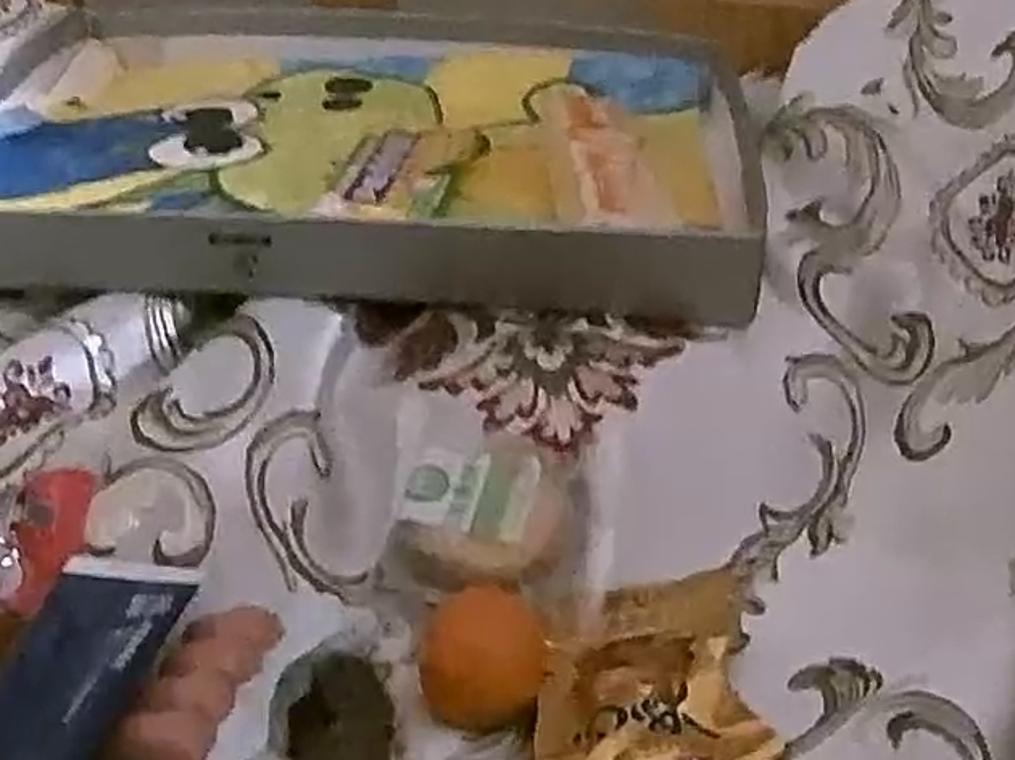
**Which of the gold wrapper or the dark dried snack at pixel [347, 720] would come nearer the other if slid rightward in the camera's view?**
The dark dried snack.

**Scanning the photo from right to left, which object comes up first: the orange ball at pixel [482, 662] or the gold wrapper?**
The gold wrapper.

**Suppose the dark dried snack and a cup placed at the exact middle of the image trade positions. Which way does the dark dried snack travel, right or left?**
Right.

